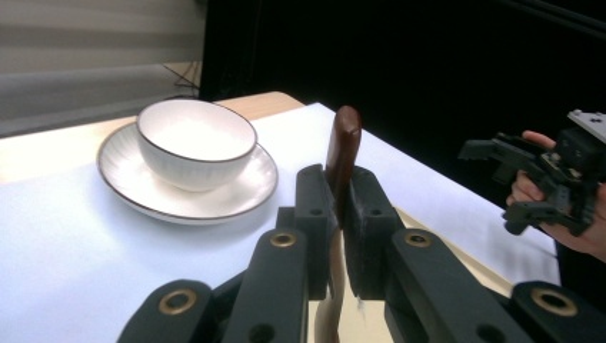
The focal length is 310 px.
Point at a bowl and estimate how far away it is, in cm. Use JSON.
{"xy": [196, 139], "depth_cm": 35.4}
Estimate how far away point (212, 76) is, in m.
1.460
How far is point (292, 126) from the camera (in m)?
0.549
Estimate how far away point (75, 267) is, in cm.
23.2
